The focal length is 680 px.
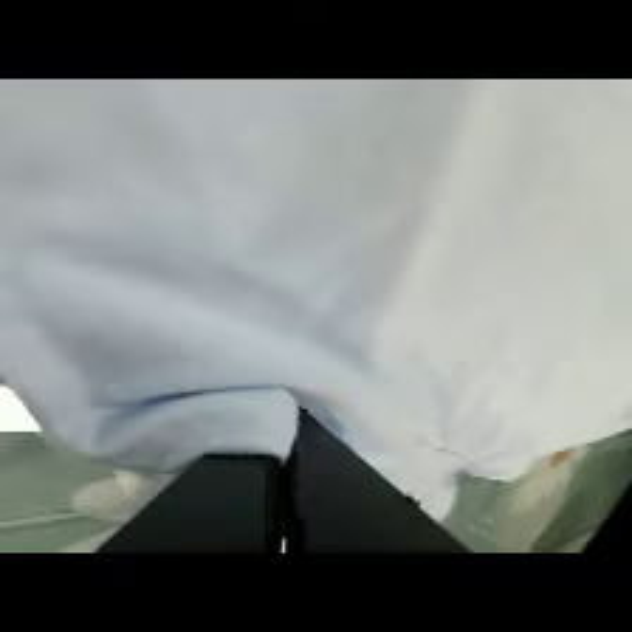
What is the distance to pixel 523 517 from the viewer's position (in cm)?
46.6

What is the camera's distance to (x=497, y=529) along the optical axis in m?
0.441

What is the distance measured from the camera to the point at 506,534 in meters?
0.461

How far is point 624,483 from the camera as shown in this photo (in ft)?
2.067

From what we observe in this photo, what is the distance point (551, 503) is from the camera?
495mm

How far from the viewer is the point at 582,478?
20.39 inches

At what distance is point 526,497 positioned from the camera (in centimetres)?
44.6

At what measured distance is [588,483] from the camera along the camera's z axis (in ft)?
1.763
